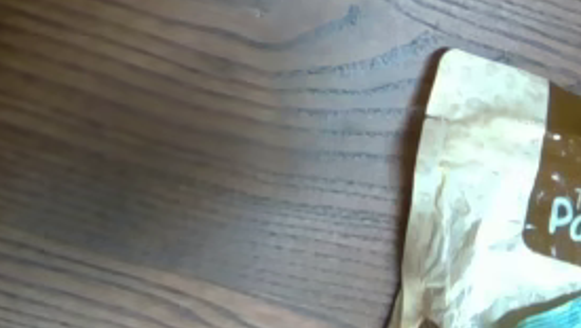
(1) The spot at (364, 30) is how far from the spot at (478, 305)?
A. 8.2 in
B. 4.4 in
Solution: B.
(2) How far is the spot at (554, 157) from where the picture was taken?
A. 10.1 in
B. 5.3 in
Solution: A.
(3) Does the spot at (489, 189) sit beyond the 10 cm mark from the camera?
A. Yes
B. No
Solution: A.
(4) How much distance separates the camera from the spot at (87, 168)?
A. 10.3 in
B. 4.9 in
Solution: A.
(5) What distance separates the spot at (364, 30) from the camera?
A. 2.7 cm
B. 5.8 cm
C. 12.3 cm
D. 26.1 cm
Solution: D.
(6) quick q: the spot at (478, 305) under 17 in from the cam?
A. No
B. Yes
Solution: B.
